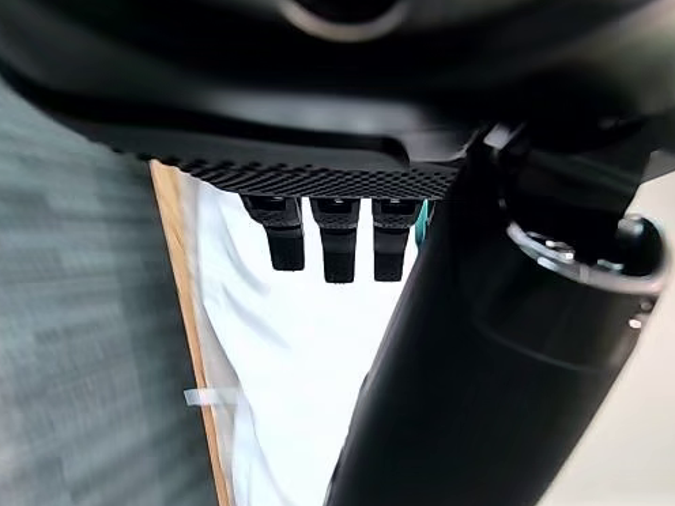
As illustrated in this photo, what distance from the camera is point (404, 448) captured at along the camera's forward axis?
62 mm

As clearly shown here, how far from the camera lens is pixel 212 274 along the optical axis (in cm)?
60.8

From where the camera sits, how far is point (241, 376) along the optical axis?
56.8 centimetres

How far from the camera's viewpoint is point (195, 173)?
8.4cm

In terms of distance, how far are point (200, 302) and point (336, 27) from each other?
2.071 ft

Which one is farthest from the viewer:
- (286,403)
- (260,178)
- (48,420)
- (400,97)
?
(48,420)

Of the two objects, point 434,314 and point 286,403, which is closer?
point 434,314

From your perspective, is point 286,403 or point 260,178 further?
point 286,403

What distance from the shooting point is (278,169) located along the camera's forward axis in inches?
3.28

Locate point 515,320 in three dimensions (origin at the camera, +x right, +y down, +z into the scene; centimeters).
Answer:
(2.3, 0.9, 5.2)

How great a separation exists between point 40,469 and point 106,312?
0.27m

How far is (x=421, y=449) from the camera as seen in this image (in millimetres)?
61

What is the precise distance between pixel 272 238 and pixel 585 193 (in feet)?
0.51

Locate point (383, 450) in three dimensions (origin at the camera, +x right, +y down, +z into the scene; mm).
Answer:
(7, 32, 65)

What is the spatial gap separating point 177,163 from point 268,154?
0.02 m

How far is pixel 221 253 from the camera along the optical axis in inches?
23.39

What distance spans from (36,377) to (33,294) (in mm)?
134

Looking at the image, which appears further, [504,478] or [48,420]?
[48,420]

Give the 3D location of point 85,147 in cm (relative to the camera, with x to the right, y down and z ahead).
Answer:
(-47.3, -19.7, 84.5)

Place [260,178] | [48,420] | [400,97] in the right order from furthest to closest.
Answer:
[48,420], [260,178], [400,97]

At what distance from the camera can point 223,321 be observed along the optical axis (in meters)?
0.59

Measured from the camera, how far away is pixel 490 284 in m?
0.05

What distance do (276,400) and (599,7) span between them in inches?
21.95
